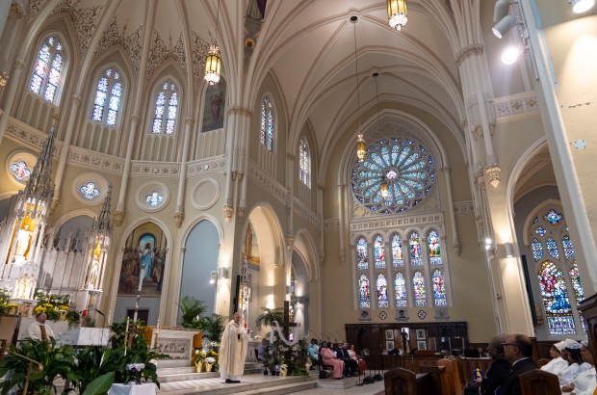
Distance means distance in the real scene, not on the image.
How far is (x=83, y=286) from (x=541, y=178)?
1863cm

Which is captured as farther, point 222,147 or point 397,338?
point 397,338

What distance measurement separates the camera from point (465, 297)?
19531 millimetres

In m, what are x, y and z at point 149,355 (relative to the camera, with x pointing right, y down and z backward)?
(-1.95, 2.06, -5.30)

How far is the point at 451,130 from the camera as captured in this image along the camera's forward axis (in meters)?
22.3

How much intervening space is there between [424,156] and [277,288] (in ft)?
37.9

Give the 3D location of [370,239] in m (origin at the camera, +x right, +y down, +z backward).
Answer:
(3.97, 2.32, -22.39)

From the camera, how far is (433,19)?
1530 centimetres

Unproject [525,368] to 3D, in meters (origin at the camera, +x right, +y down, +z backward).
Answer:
(2.04, 1.54, -3.65)

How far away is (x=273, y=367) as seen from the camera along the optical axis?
12023 mm

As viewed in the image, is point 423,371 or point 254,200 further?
point 254,200

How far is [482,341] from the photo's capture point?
1862 centimetres

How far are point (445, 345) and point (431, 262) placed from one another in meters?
4.00

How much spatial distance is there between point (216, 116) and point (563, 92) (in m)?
14.4

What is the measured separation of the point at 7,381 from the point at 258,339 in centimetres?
1166

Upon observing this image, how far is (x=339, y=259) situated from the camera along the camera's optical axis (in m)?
22.4

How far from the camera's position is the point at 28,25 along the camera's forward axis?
12.6 meters

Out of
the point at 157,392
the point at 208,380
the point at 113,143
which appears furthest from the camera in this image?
the point at 113,143

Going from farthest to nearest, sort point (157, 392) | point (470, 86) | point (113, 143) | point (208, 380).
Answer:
point (113, 143) → point (470, 86) → point (208, 380) → point (157, 392)

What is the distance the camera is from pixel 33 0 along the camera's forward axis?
1287cm

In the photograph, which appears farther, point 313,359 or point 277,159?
point 277,159

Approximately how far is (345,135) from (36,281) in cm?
1793

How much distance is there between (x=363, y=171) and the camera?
24.0 metres
